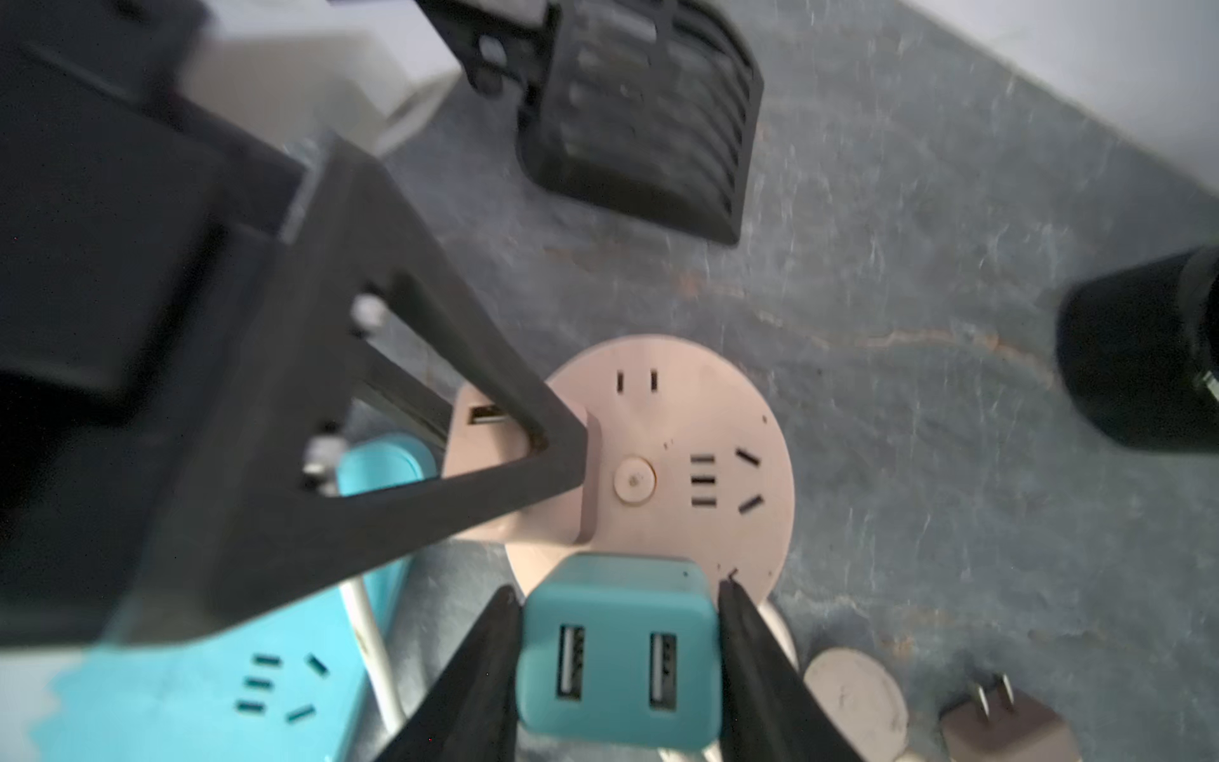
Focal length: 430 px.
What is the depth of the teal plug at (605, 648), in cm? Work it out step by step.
Real size ≈ 3.6 cm
Edge pixels: (523, 641), (720, 658)
Apparent size = sqrt((720 - 523)^2 + (658 - 641)^2) = 198 px
Depth = focal length * real size / apparent size = 430 * 3.6 / 198 = 7.8 cm
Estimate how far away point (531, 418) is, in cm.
10.0
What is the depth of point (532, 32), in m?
0.189
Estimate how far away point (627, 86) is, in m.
0.178
